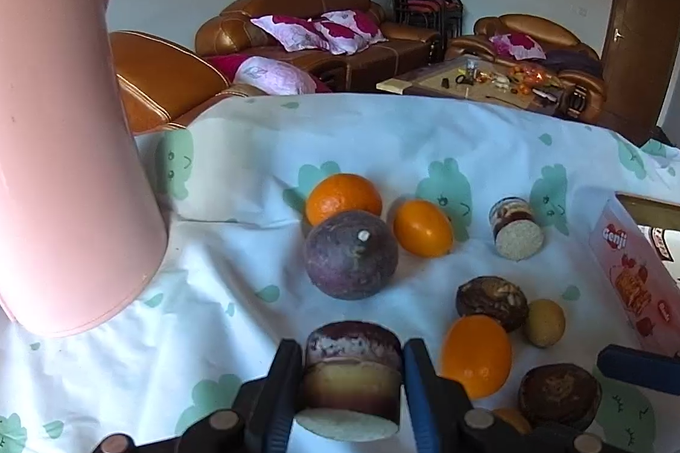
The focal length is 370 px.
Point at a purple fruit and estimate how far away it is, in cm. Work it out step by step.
Location: (349, 251)
Opposite edges: (305, 255), (397, 255)
Size in the image = 397 - 305 = 92 px
Physical size: about 4.9 cm
Distance = focal length * physical size / size in the image = 370 * 4.9 / 92 = 19.7 cm
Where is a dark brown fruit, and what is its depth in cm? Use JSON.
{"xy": [487, 295], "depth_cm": 18.3}
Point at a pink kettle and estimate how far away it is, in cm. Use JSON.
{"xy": [44, 251], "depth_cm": 14.7}
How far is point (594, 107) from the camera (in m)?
2.58
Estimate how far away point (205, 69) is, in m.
0.94
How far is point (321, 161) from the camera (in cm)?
25.6
